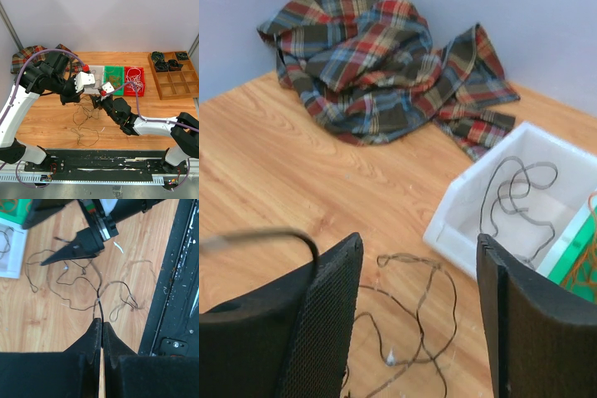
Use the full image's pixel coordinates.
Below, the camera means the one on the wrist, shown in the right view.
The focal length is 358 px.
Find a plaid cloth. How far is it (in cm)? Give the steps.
Location: (376, 66)
Edges: (276, 58), (513, 90)
Size in pixels = sqrt((513 - 276)**2 + (90 - 58)**2) = 239 px
True size ~ 40.0 cm
Depth = focal length * true size / size in pixels = 358 * 40.0 / 239 = 59.9 cm
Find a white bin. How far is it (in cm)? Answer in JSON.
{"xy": [451, 225], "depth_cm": 38.2}
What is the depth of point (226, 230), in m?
0.392
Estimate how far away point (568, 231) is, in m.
0.315
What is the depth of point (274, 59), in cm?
64.7
